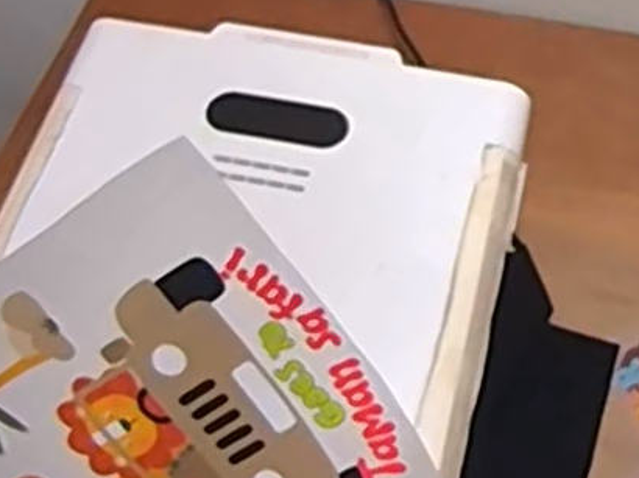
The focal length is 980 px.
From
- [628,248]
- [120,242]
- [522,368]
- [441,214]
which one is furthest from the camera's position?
[628,248]

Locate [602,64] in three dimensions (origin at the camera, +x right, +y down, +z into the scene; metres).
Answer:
(0.320, -0.197, 1.084)

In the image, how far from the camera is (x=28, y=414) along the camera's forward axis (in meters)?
0.329

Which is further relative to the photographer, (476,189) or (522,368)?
(522,368)

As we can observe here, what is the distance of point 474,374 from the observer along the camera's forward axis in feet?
2.394

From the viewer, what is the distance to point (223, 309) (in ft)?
0.992

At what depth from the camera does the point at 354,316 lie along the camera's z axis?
73.9 cm

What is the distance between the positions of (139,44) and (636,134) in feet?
1.701

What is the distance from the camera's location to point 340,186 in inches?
31.76

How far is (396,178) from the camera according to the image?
801mm

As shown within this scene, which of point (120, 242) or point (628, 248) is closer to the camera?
point (120, 242)

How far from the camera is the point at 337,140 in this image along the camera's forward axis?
0.833 m

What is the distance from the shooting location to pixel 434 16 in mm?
1138

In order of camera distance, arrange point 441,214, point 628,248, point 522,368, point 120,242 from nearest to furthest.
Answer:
point 120,242, point 441,214, point 522,368, point 628,248

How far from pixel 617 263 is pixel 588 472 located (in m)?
0.218

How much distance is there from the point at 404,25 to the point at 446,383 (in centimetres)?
54.1

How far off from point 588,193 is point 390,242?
0.314 metres

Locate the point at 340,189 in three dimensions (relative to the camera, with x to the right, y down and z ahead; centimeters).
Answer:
(1.9, -4.1, 80.5)

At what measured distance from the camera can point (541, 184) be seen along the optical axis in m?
0.992

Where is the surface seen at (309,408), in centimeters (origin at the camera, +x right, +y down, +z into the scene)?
(-0.3, 5.3, 30.6)

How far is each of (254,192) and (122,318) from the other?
0.500 metres

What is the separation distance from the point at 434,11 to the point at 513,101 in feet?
1.086

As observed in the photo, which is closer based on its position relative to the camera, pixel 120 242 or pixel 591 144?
pixel 120 242
